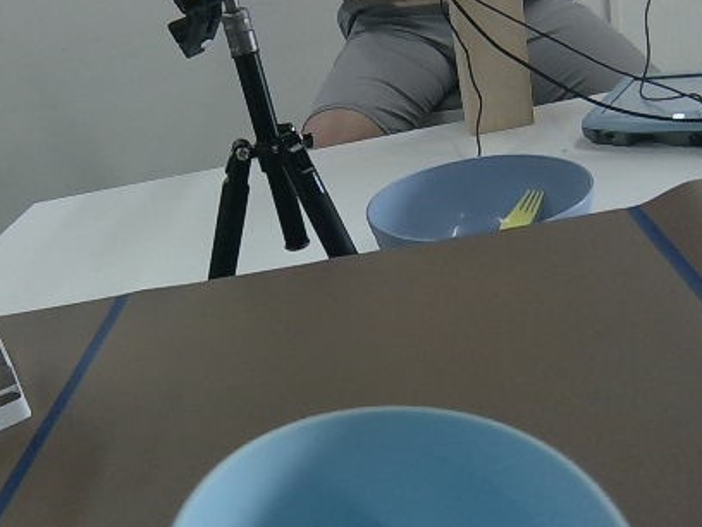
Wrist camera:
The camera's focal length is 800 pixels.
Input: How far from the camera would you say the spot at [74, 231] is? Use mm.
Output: 1147
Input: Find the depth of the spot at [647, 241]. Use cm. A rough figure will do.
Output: 55
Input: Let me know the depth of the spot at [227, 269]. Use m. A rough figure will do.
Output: 0.68
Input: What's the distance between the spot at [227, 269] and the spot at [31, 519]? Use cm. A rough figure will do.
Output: 32
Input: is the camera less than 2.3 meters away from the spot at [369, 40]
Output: Yes.
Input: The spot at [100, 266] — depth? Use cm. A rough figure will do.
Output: 100
